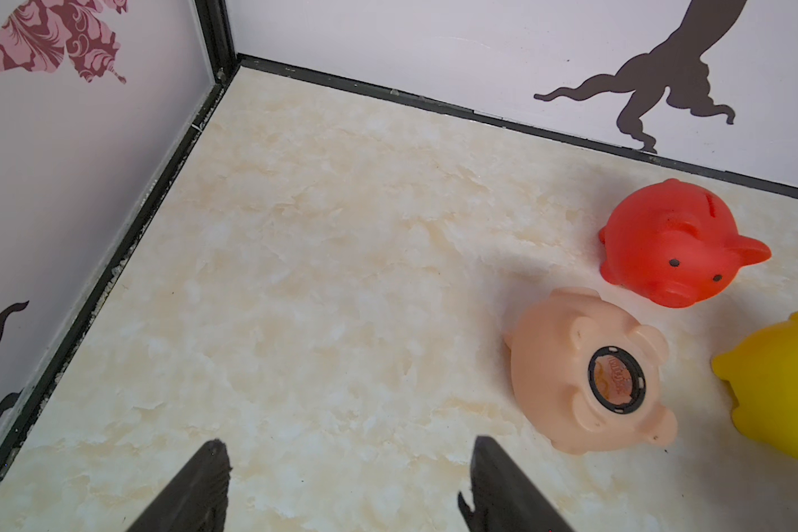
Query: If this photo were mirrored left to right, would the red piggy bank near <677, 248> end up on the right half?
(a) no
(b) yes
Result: a
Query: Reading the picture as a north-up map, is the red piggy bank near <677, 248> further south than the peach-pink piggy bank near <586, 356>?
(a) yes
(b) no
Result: b
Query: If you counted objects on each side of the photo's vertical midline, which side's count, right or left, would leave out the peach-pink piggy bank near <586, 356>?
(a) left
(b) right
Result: a
